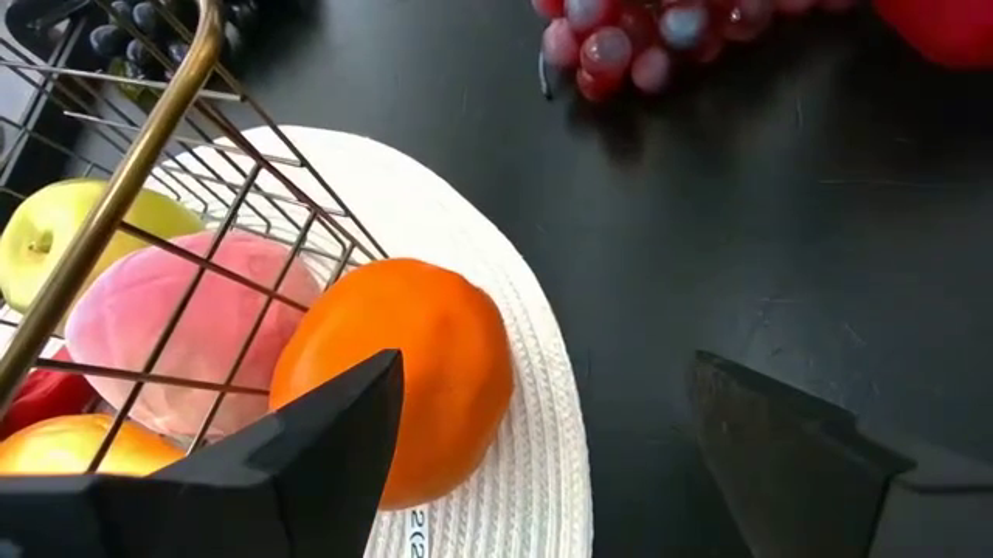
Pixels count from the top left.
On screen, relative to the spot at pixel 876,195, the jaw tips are lower.
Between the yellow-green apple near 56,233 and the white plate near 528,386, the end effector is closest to the white plate.
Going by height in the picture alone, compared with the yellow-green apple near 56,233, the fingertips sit lower.
